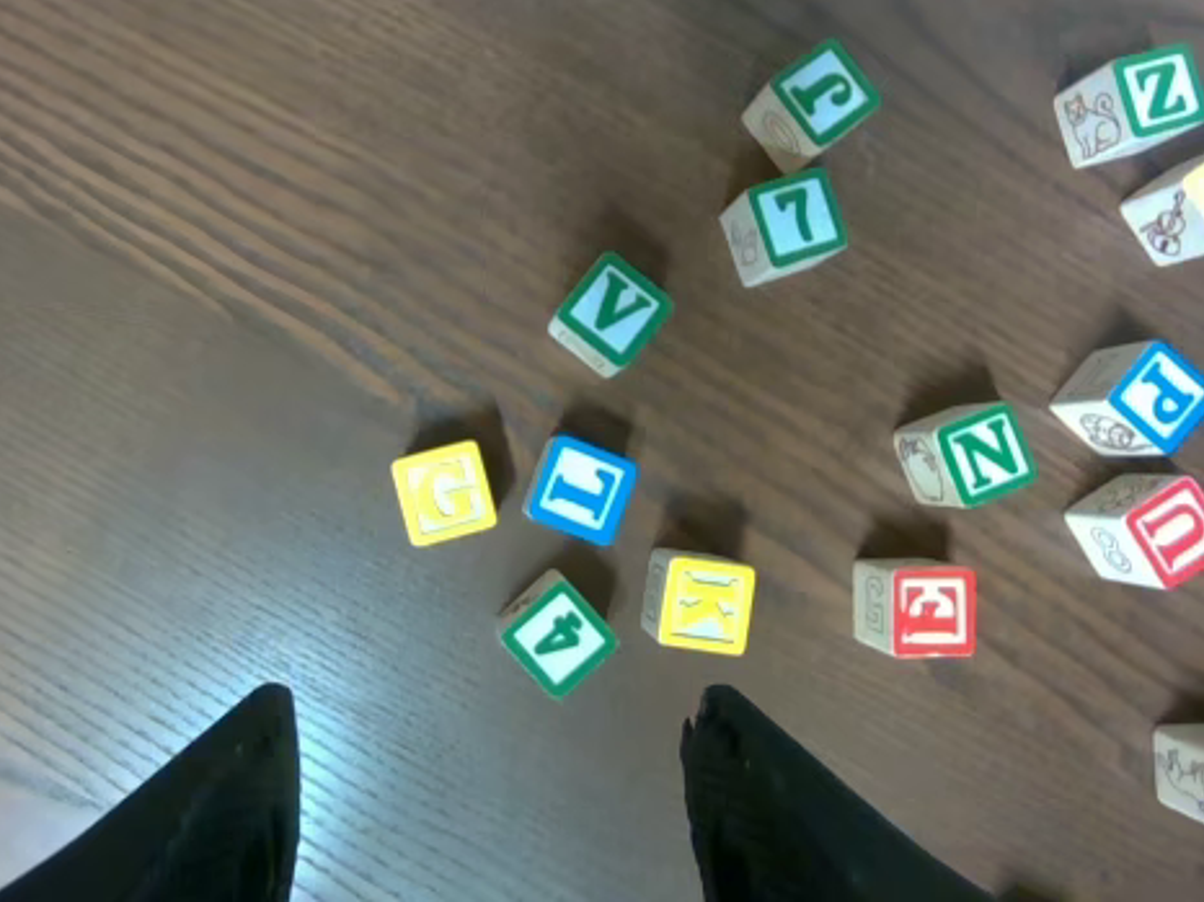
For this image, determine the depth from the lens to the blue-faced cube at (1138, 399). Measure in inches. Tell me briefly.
The camera is 11.4 inches from the blue-faced cube at (1138, 399).
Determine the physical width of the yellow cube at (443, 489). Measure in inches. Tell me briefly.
1.2 inches wide.
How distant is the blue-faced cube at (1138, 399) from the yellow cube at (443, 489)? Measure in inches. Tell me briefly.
9.6 inches
